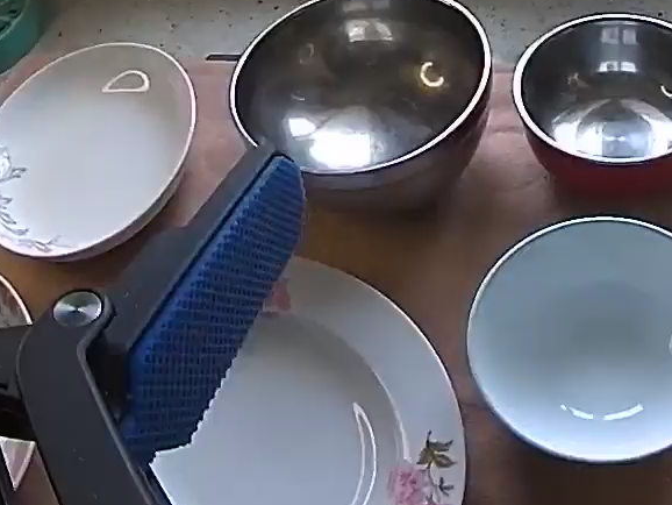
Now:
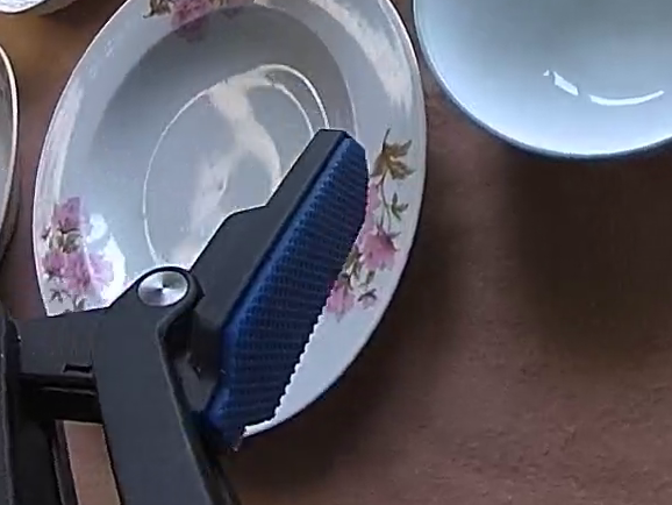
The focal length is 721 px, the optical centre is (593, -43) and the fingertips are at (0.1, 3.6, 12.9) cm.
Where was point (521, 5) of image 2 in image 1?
[533, 349]
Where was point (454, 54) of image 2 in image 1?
[488, 379]
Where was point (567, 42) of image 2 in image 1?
[568, 374]
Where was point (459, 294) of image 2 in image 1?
out of view
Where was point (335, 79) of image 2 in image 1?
[374, 387]
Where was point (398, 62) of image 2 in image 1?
[434, 378]
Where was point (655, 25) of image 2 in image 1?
[630, 367]
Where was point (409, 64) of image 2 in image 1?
[445, 379]
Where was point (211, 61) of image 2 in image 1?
[246, 352]
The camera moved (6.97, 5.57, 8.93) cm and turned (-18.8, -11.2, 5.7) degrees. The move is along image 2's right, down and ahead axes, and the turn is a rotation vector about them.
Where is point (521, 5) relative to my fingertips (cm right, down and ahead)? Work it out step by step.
Match in image 1: (533, 349)
Lens distortion: noticeable, but triangulation still works here
Corrected for the turn = (533, 349) rotated by (18.8, 11.2, -5.7) degrees = (699, 79)
Parallax in x = 699 − 521 = 178 px
Pixels from centre = 699 − 593 = 106 px
Depth = (focal length × move right − pixels from centre × move ahead) / parallax = (721 × 6.97 − 106 × 8.93) / 178 = (5025.37 − 946.58) / 178 = 4078.79 / 178 = 22.9 cm
Right of the camera = (x − centre x) × depth / focal length = (521 − 593) × 22.9 / 721 = -2.3 cm
Down from the camera = (y − centre y) × depth / focal length = (5 − (-43)) × 22.9 / 721 = 1.5 cm
From the fingertips = (right, down, depth) − fingertips = (-2.3, 1.5, 22.9) − (0.1, 3.6, 12.9) = (-2.4, -2.1, 10.0) cm
Would closing now pinch that exact spot? no
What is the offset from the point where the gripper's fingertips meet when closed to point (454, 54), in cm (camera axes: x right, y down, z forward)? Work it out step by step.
Match in image 1: (488, 379)
Lens distortion: noticeable, but triangulation still works here
Corrected for the turn = (488, 379) rotated by (18.8, 11.2, -5.7) degrees = (661, 104)
Parallax in x = 661 − 454 = 207 px
Pixels from centre = 661 − 593 = 68 px
Depth = (focal length × move right − pixels from centre × move ahead) / parallax = (721 × 6.97 − 68 × 8.93) / 207 = (5025.37 − 607.24) / 207 = 4418.13 / 207 = 21.3 cm
Right of the camera = (x − centre x) × depth / focal length = (454 − 593) × 21.3 / 721 = -4.1 cm
Down from the camera = (y − centre y) × depth / focal length = (54 − (-43)) × 21.3 / 721 = 2.9 cm
From the fingertips = (right, down, depth) − fingertips = (-4.1, 2.9, 21.3) − (0.1, 3.6, 12.9) = (-4.2, -0.7, 8.4) cm
Would closing now pinch that exact spot? no
